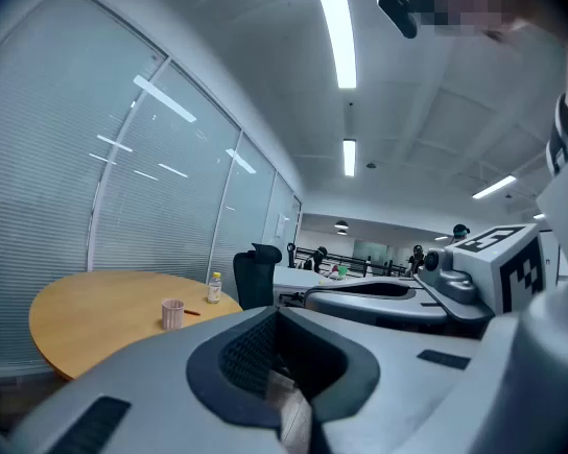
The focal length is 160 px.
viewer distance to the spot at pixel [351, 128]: 262.3 cm
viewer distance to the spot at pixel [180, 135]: 103.0 cm
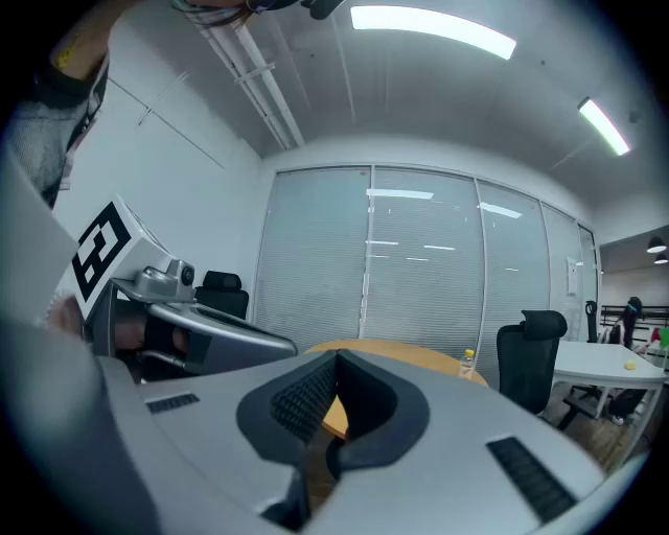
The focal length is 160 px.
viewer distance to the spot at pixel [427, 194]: 126.9 cm
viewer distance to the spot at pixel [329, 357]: 9.7 cm
